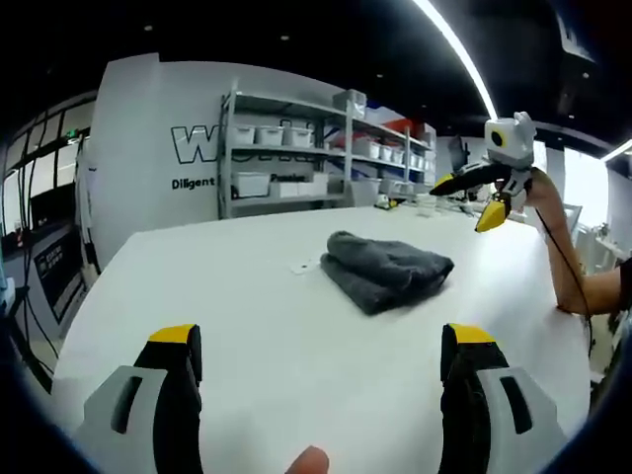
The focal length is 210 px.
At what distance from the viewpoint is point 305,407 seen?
13.6 cm

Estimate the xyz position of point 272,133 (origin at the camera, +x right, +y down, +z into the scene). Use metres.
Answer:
(-0.524, -1.123, 2.053)

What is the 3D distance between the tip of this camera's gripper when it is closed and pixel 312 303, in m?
0.18

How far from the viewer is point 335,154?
2.49 m

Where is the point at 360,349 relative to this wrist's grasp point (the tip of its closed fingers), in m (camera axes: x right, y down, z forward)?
(0.049, 0.077, 0.087)

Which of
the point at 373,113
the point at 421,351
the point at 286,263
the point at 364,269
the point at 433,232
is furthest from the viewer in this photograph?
the point at 373,113

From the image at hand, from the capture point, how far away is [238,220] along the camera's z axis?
0.87 m

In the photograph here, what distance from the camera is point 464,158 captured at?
1.70 m

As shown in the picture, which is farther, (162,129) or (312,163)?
(312,163)

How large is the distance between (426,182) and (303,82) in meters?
3.39

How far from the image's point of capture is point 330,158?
308.4 cm

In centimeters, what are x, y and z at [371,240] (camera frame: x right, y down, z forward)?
(9.5, 0.7, 38.0)

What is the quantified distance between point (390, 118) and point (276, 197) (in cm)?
333.1

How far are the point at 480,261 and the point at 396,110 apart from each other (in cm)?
458.5

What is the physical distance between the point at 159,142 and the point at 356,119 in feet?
8.41

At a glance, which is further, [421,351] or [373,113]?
[373,113]

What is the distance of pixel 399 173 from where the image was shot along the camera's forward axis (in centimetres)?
423.4

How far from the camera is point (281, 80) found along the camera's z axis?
2.36 m

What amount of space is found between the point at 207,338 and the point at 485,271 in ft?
1.89

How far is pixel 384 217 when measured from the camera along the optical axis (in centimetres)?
102.0

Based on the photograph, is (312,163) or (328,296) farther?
(312,163)

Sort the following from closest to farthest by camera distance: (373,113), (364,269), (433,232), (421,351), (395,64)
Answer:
(421,351)
(364,269)
(433,232)
(395,64)
(373,113)

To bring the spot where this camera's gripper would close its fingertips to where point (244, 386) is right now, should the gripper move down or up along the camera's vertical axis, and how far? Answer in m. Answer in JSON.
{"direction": "down", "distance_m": 0.091}

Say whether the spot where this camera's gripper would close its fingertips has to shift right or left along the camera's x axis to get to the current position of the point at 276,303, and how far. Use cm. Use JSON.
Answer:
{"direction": "left", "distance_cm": 6.2}

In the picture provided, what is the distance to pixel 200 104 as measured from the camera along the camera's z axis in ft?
6.06

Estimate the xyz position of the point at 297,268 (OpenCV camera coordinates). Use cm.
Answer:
(-4.5, 6.3, 42.1)

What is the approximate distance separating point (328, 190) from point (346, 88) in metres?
1.99
